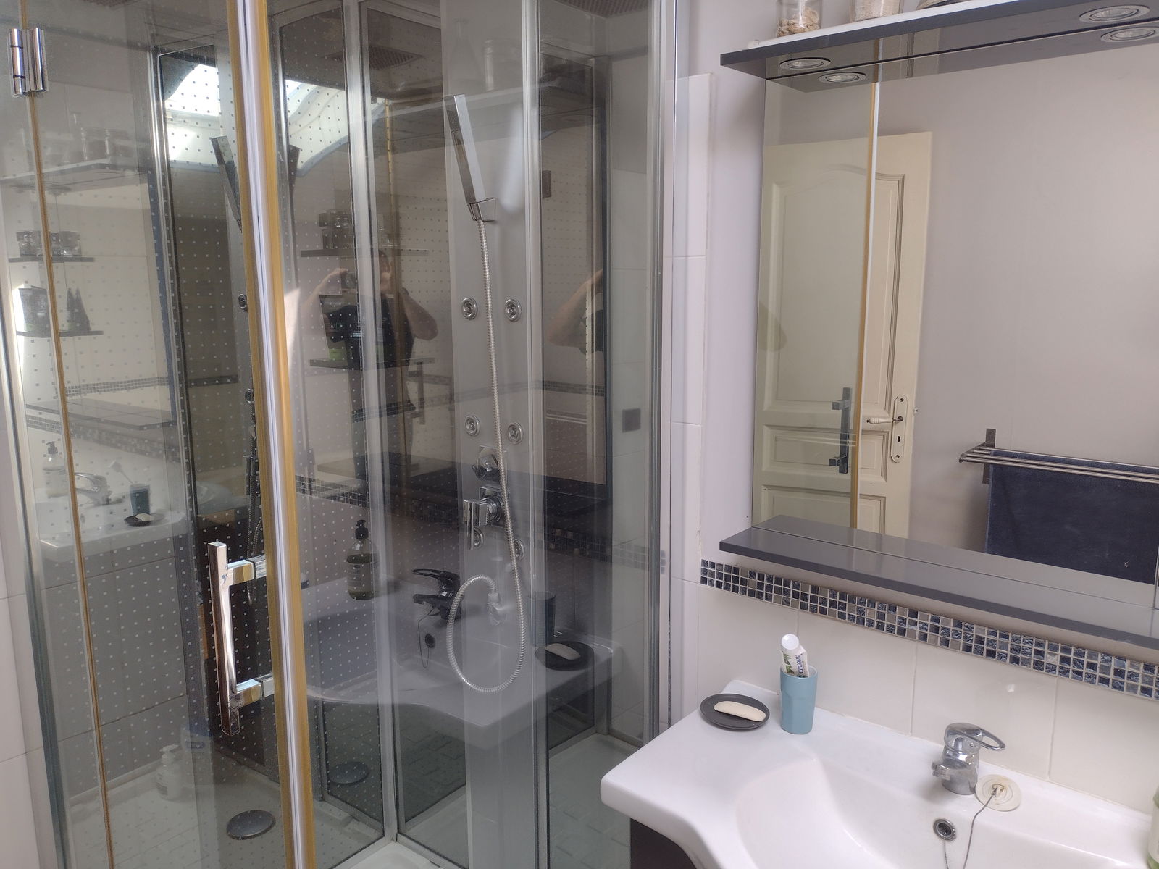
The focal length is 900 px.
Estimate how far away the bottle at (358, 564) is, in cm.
205.7
